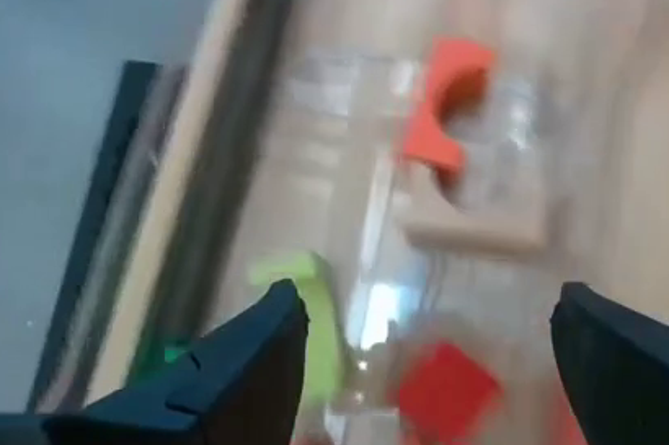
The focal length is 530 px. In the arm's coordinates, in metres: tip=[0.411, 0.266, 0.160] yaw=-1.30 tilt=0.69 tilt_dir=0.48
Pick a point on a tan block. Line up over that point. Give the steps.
Tan block: at (480, 222)
Going straight down, the gripper lands at: (447, 345)
Offset right in the picture ≈ 0.014 m
Offset up in the picture ≈ 0.052 m
Picture right, in the arm's axes = (cos(yaw), sin(yaw)) = (cos(-1.30), sin(-1.30)) = (0.267, -0.964)
Picture up, in the arm's axes = (-sin(yaw), cos(yaw)) = (0.964, 0.267)
Move = offset right × picture right + offset up × picture up = 0.014 × (0.267, -0.964) + 0.052 × (0.964, 0.267) = (0.054, 0.000) m
Goal = tip + move = (0.411, 0.266) + (0.054, 0.000) = (0.465, 0.266) m
Distance to move = √(0.054² + 0.000²) = 0.054 m
Lined up already (within 0.02 m)? 0.054 ≥ 0.02, so no
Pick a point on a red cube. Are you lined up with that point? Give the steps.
Red cube: at (447, 393)
Going straight down, the gripper lands at: (447, 345)
Offset right in the picture ≈ 0.000 m
Offset up in the picture ≈ -0.016 m
Picture right, in the arm's axes = (cos(yaw), sin(yaw)) = (cos(-1.30), sin(-1.30)) = (0.267, -0.964)
Picture up, in the arm's axes = (-sin(yaw), cos(yaw)) = (0.964, 0.267)
Move = offset right × picture right + offset up × picture up = 0.000 × (0.267, -0.964) + (-0.016) × (0.964, 0.267) = (-0.015, -0.004) m
Goal = tip + move = (0.411, 0.266) + (-0.015, -0.004) = (0.396, 0.262) m
Distance to move = √((-0.015)² + (-0.004)²) = 0.016 m
Lined up (within 0.02 m)? 0.016 < 0.02, so yes
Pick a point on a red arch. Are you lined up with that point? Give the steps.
Red arch: at (443, 92)
Going straight down, the gripper lands at: (447, 345)
Offset right in the picture ≈ 0.002 m
Offset up in the picture ≈ 0.115 m
Picture right, in the arm's axes = (cos(yaw), sin(yaw)) = (cos(-1.30), sin(-1.30)) = (0.267, -0.964)
Picture up, in the arm's axes = (-sin(yaw), cos(yaw)) = (0.964, 0.267)
Move = offset right × picture right + offset up × picture up = 0.002 × (0.267, -0.964) + 0.115 × (0.964, 0.267) = (0.111, 0.029) m
Goal = tip + move = (0.411, 0.266) + (0.111, 0.029) = (0.522, 0.295) m
Distance to move = √(0.111² + 0.029²) = 0.115 m
Lined up (within 0.02 m)? 0.115 ≥ 0.02, so no
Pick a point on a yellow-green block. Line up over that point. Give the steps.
Yellow-green block: at (322, 341)
Going straight down, the gripper lands at: (447, 345)
Offset right in the picture ≈ -0.056 m
Offset up in the picture ≈ 0.006 m
Picture right, in the arm's axes = (cos(yaw), sin(yaw)) = (cos(-1.30), sin(-1.30)) = (0.267, -0.964)
Picture up, in the arm's axes = (-sin(yaw), cos(yaw)) = (0.964, 0.267)
Move = offset right × picture right + offset up × picture up = -0.056 × (0.267, -0.964) + 0.006 × (0.964, 0.267) = (-0.009, 0.056) m
Goal = tip + move = (0.411, 0.266) + (-0.009, 0.056) = (0.402, 0.322) m
Distance to move = √((-0.009)² + 0.056²) = 0.057 m
Lined up already (within 0.02 m)? 0.057 ≥ 0.02, so no
